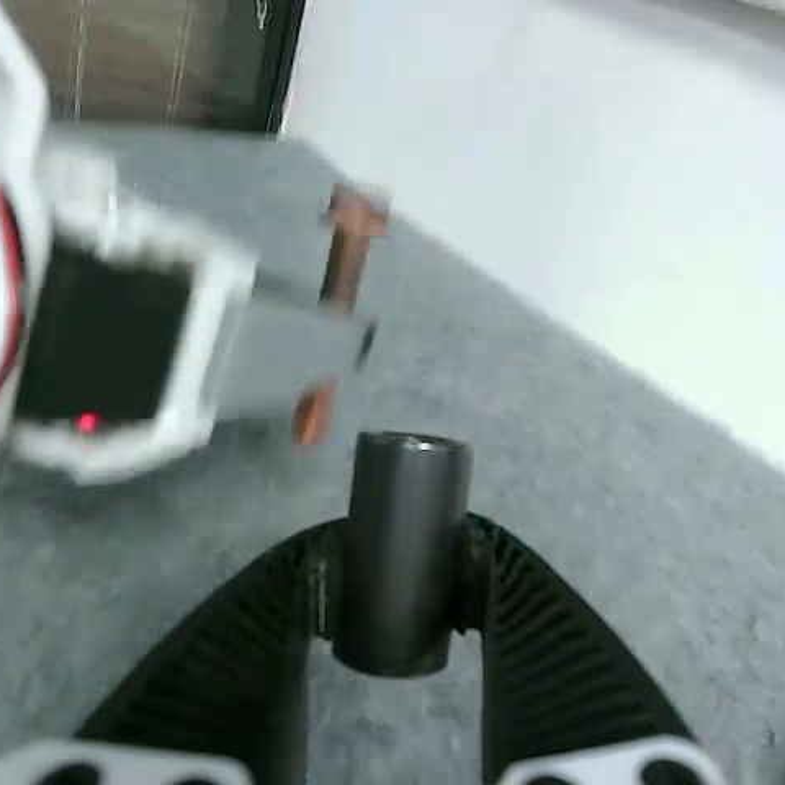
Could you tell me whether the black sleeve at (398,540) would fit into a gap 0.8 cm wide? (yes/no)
No.
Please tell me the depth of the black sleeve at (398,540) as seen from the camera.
11.6 cm.
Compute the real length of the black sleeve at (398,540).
3.8 cm.
